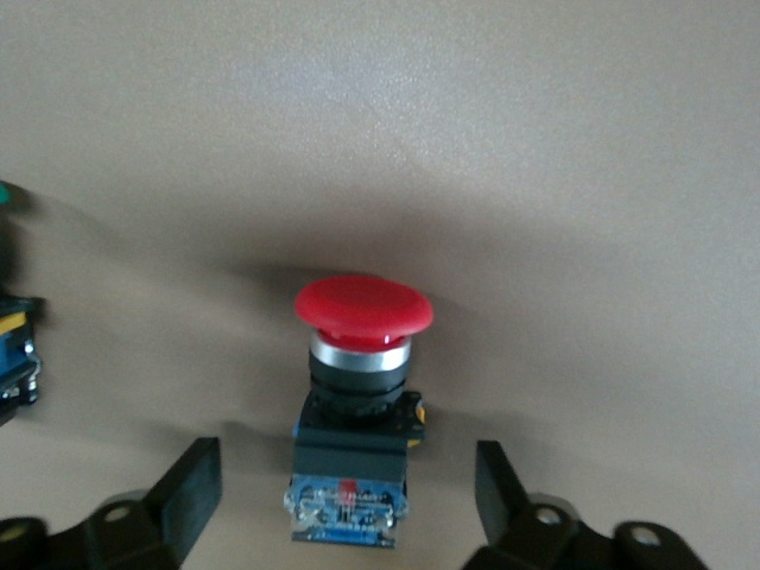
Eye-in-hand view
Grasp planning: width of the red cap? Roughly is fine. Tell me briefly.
The red cap measures 38 mm across.

